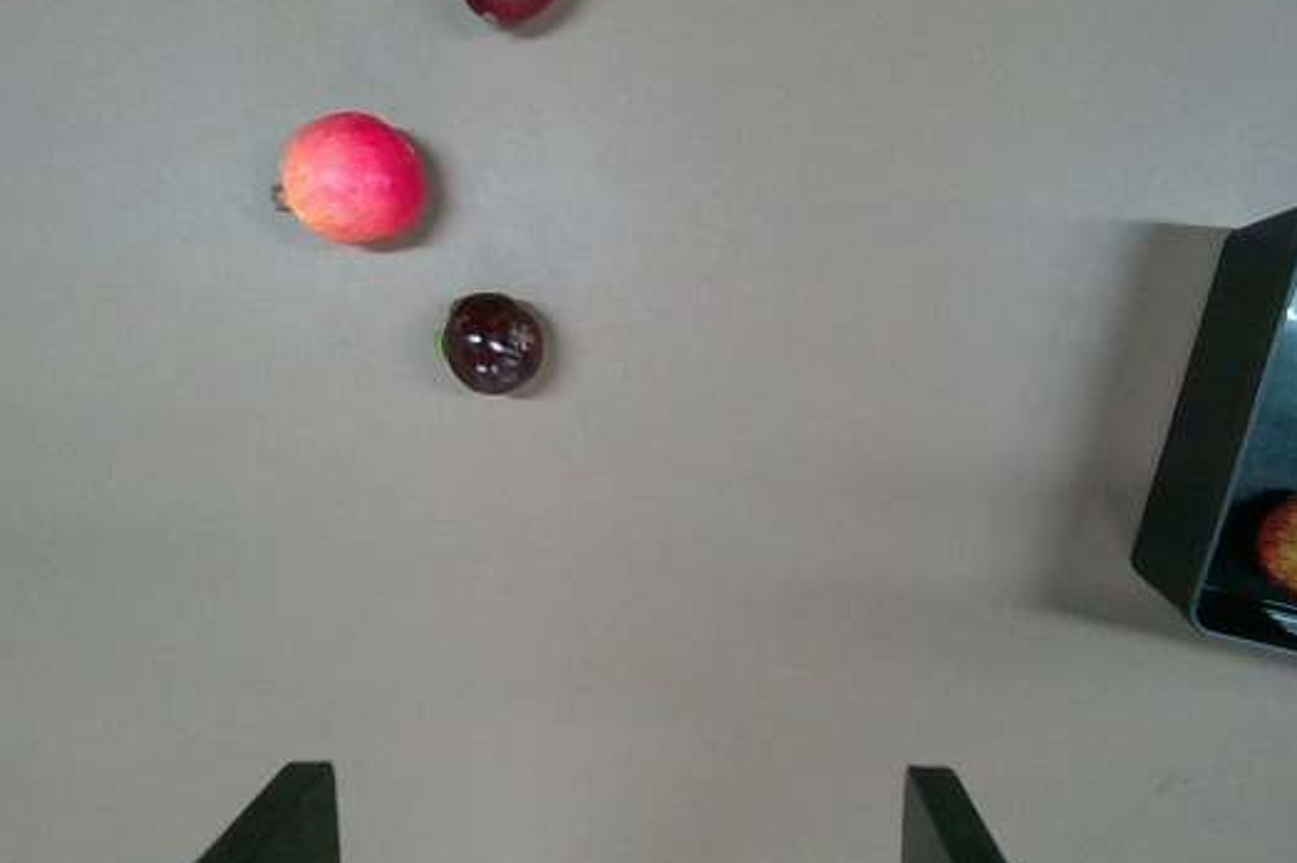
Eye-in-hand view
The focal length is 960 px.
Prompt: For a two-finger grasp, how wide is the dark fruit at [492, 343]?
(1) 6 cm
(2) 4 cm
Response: (1)

